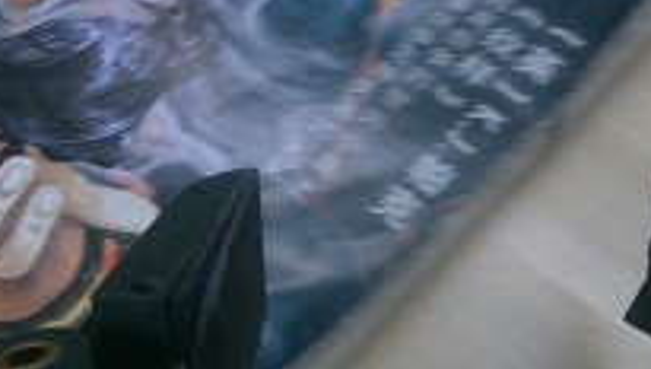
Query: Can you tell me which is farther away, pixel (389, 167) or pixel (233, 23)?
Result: pixel (233, 23)
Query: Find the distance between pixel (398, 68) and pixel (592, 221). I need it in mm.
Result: 50 mm
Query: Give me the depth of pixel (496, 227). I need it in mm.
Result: 136 mm
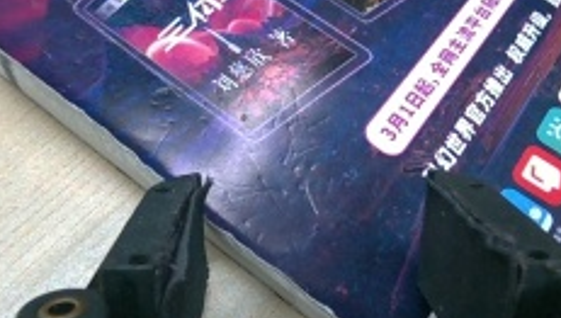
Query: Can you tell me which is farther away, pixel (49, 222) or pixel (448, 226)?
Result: pixel (49, 222)
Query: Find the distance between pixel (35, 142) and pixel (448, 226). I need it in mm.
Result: 93 mm
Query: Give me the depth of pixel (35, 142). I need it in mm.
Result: 121 mm
